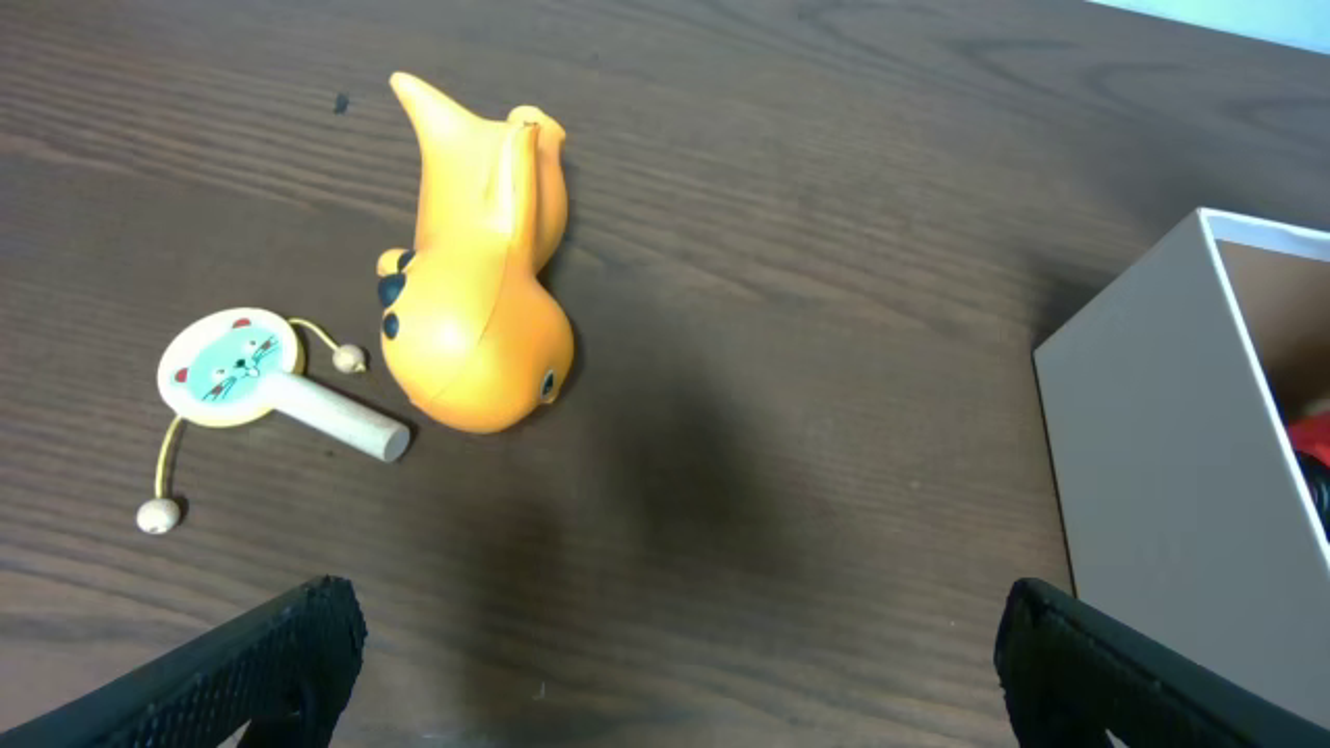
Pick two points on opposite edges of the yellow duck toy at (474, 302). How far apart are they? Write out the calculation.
Physical size ≈ 12.5 cm
Edges: (467, 110), (479, 430)
Size in the image = √((479 - 467)² + (430 - 110)²) = 320 px
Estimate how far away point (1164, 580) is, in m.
0.225
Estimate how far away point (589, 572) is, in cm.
24.8
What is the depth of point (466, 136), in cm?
25.6
